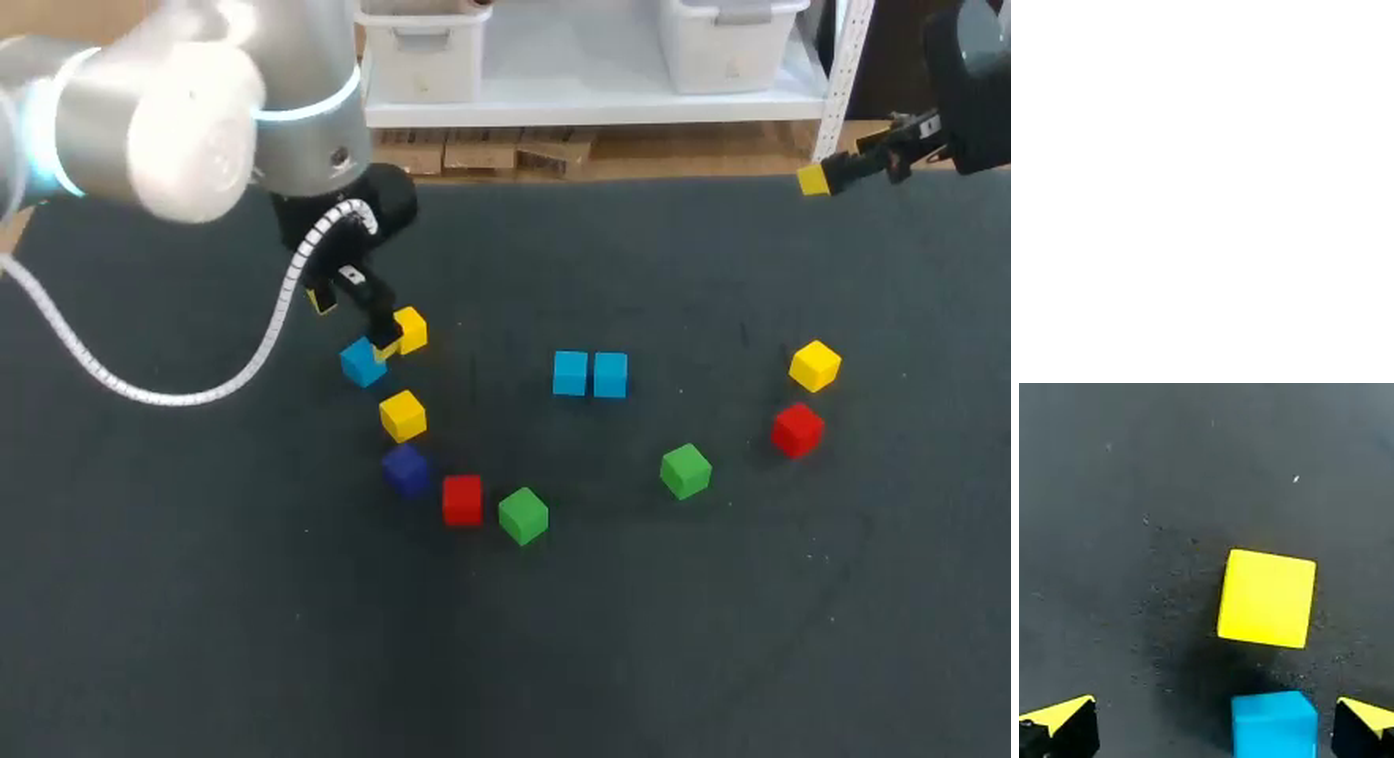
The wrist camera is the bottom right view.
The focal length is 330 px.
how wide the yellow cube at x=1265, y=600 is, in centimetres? Roughly 3.1 centimetres
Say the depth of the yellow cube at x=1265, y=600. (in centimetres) Roughly 10.9 centimetres
